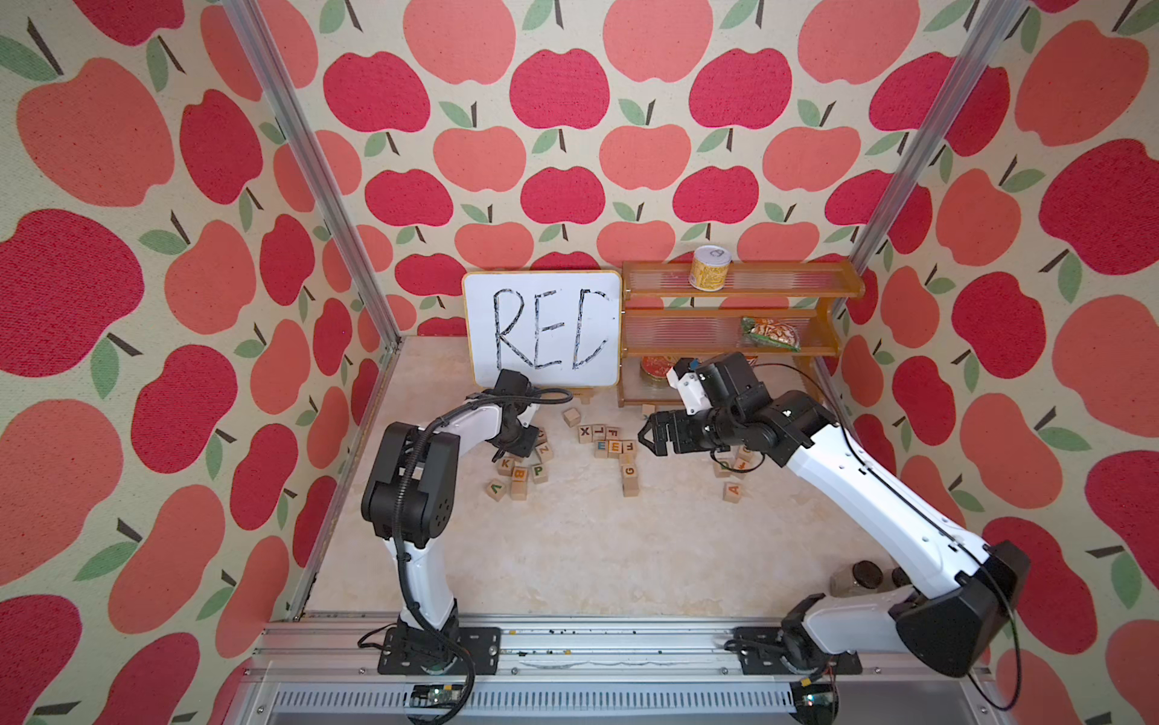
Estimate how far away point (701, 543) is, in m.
0.873
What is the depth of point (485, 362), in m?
1.028
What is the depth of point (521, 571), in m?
0.841
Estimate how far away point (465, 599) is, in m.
0.818
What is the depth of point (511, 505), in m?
0.928
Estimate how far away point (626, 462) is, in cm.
95.5
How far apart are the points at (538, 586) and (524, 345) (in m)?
0.504
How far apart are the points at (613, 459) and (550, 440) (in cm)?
15.3
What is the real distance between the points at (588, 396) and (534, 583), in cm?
43.2
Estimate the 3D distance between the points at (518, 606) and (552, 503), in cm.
20.4
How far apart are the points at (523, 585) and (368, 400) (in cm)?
64.8
